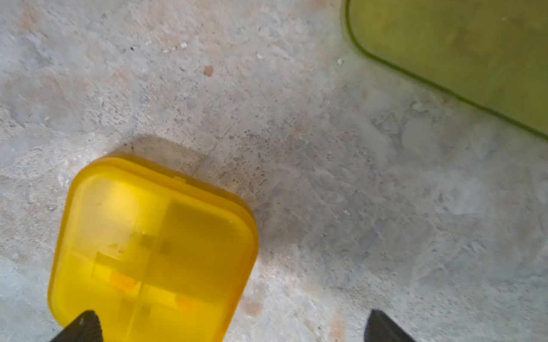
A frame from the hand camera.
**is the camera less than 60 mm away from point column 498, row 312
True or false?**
false

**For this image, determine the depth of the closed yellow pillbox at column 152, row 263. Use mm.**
101 mm

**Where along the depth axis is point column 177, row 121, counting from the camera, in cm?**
10.8 cm

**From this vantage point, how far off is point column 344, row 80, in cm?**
11.0 cm

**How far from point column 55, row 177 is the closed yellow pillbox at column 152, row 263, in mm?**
56 mm

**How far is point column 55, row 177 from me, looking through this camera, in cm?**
10.9 cm

